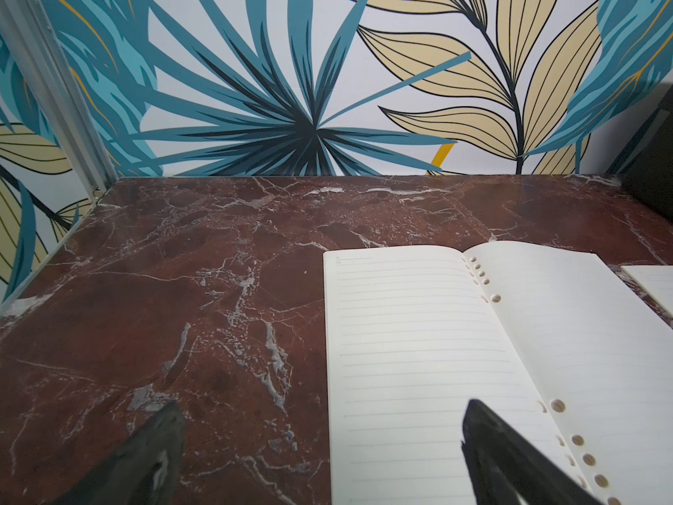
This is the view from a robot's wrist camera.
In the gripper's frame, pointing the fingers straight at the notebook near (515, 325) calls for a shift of 164 millimeters to the right and 73 millimeters down.
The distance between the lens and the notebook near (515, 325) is 240 millimeters.
